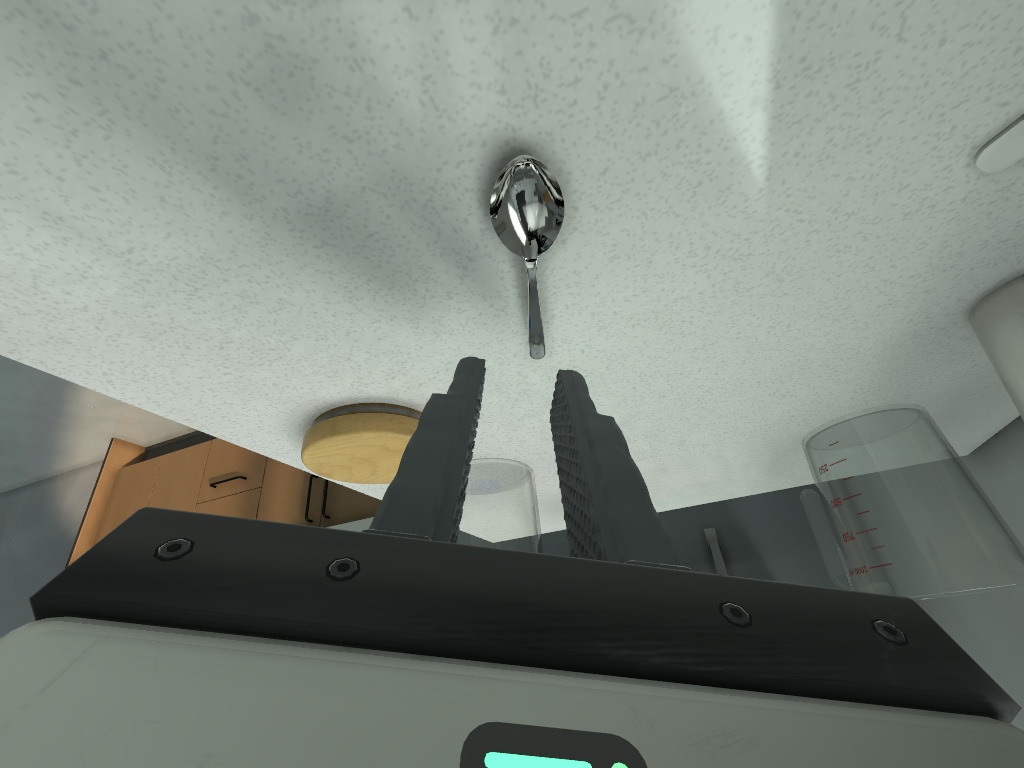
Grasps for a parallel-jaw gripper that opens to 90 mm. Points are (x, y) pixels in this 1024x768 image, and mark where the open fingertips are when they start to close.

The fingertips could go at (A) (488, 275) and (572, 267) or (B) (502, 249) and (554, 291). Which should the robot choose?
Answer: A

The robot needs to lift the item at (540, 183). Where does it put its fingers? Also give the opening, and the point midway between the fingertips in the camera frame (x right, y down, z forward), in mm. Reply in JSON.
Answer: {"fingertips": [[500, 270], [562, 256]], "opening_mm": 28, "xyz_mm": [9, -55, 214]}

